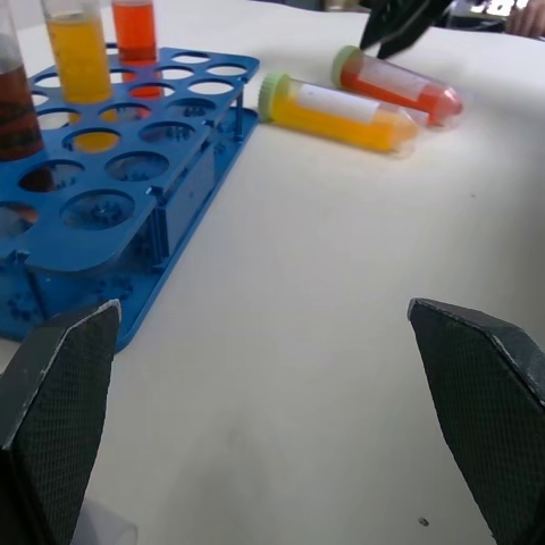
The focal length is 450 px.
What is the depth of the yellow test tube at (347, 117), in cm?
31.5
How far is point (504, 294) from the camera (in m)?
0.200
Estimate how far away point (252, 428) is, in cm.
15.0
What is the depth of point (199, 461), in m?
0.141
